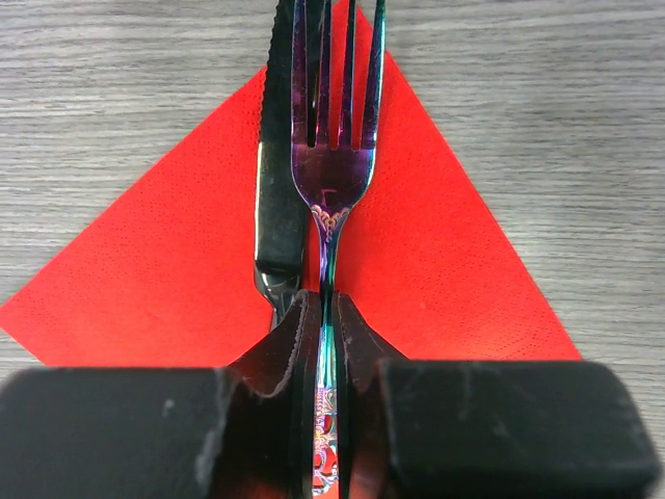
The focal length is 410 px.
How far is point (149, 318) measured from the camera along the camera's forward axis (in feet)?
0.57

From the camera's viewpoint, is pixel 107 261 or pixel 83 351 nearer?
pixel 107 261

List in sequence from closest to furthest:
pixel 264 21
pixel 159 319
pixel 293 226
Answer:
pixel 264 21 → pixel 293 226 → pixel 159 319

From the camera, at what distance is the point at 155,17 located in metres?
0.12

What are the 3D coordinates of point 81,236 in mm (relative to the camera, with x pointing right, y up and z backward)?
(-100, 6, -160)

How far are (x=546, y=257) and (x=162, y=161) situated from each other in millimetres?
140

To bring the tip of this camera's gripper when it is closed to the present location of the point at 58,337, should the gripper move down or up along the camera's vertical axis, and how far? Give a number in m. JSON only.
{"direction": "down", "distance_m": 0.021}

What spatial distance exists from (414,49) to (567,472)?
0.392 ft

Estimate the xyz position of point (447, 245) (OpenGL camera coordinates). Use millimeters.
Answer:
(41, 2, -146)

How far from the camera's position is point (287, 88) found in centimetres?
12.6

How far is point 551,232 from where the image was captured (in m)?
0.14

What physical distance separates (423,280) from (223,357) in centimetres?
9.3

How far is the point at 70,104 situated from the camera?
13.9 cm

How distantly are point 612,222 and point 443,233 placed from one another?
0.184 ft

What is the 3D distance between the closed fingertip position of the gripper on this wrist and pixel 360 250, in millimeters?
23

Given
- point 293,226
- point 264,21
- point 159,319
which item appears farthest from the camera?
point 159,319

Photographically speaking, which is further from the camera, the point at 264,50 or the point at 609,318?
the point at 609,318

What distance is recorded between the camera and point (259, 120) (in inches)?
5.27

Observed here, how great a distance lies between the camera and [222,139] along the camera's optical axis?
0.452 ft

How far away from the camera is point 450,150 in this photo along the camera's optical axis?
0.13 m

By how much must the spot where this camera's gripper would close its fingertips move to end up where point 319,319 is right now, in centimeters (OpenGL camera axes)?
(-0.1, -0.4, 1.5)

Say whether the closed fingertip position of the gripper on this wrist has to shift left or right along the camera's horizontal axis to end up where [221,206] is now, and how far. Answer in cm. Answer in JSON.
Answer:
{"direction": "left", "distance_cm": 3.7}

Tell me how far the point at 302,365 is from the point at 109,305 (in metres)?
0.13

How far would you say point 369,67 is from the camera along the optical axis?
0.12 meters

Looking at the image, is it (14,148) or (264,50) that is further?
(14,148)

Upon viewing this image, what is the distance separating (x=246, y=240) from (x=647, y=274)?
14.5 cm

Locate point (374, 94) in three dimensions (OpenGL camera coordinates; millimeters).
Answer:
(12, 47, -123)
